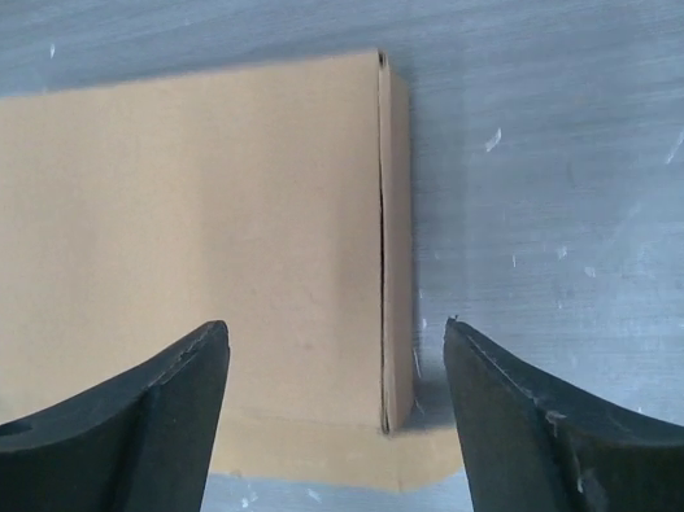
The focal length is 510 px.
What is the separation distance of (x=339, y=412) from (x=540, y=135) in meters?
0.183

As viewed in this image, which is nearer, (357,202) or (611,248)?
(357,202)

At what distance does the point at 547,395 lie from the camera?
0.288ft

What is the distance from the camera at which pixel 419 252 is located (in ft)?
0.985

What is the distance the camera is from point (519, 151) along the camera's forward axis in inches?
11.11

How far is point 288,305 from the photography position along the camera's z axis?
0.256 meters

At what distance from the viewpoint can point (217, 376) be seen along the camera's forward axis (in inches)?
5.40

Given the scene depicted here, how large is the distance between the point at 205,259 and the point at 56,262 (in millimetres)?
99

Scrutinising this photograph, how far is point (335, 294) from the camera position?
249mm

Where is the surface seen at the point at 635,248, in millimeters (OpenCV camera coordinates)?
(155, -4, 269)

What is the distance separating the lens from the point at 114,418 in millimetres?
78

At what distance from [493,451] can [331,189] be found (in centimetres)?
16.6

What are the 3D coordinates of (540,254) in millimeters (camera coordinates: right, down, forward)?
(110, -1, 282)

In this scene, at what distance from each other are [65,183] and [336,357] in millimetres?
186

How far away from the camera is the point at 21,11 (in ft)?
1.215

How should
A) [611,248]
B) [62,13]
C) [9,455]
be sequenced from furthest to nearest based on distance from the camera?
[62,13]
[611,248]
[9,455]

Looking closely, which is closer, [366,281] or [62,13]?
[366,281]

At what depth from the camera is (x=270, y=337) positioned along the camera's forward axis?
25.9 cm

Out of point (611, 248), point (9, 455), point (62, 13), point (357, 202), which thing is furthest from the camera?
point (62, 13)

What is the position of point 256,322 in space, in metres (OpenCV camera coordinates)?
(-0.044, 0.034, 0.261)

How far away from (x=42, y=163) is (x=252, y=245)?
0.142 meters

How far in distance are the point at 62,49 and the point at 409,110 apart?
25.5 cm

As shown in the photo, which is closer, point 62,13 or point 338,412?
point 338,412
